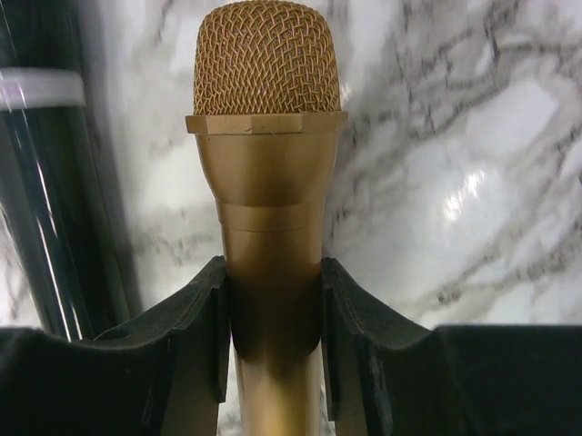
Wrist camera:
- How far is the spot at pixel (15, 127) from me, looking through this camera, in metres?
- 0.116 m or so.
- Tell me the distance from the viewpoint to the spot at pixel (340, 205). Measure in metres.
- Close to 0.147 m.
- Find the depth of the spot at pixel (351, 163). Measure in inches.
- The camera is 5.6 in from the spot at pixel (351, 163).
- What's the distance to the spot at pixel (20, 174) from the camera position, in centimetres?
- The camera is 12.1 cm from the spot at pixel (20, 174).
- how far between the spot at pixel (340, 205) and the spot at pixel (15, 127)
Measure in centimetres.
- Approximately 11.8 cm.
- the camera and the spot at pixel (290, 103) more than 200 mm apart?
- nope
